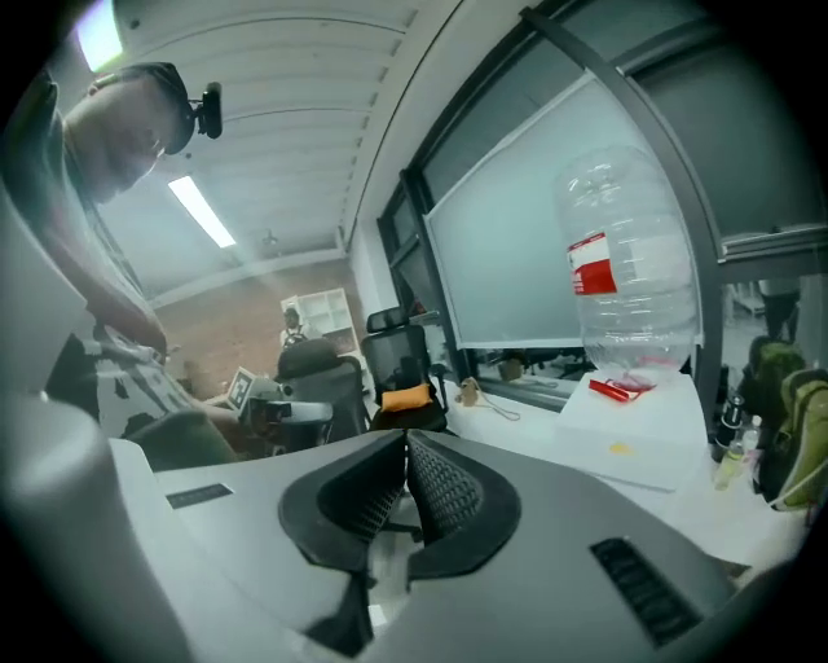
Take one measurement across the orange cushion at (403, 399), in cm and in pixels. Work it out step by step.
Real size ≈ 34.4 cm
Opposite edges: (382, 404), (429, 394)
Size in the image = √((429 - 382)² + (404 - 394)²) = 48 px
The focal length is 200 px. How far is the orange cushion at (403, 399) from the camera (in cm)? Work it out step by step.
Depth = focal length · real size / size in the image = 200 · 34.4 / 48 = 143.3 cm
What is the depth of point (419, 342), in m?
1.497
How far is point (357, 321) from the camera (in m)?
3.166
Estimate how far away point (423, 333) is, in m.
1.526
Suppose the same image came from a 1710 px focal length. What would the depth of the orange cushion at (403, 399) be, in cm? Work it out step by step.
Depth = focal length · real size / size in the image = 1710 · 34.4 / 48 = 1225.5 cm
